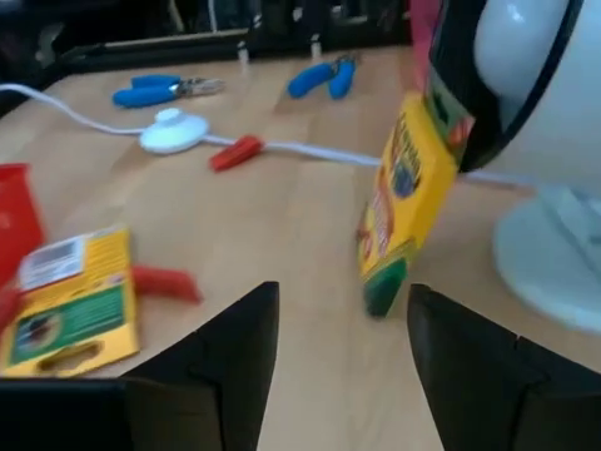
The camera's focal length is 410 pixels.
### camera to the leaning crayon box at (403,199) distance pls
About 19.1 centimeters.

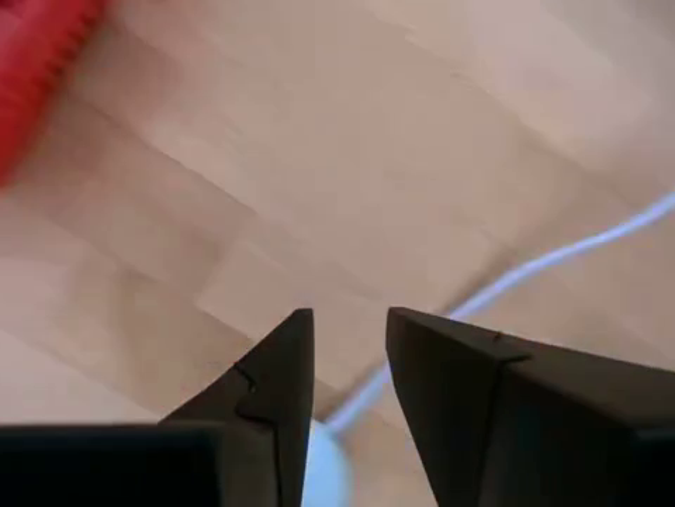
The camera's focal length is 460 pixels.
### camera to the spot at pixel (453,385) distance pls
About 7.1 centimeters.

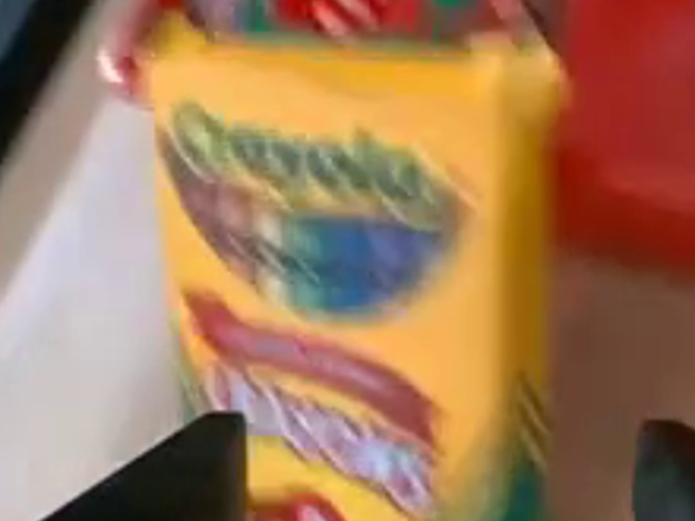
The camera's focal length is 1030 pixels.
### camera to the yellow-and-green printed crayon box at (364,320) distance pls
About 15.1 centimeters.

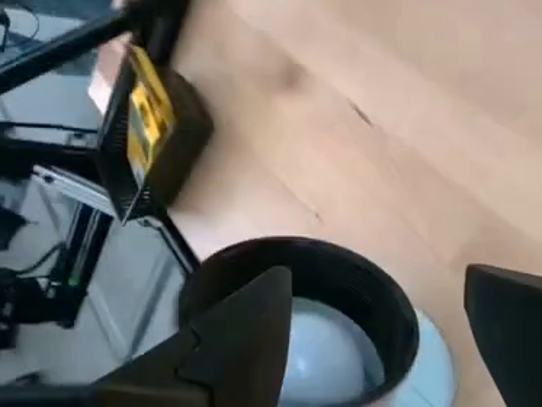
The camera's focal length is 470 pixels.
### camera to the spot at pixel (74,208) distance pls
About 68.4 centimeters.

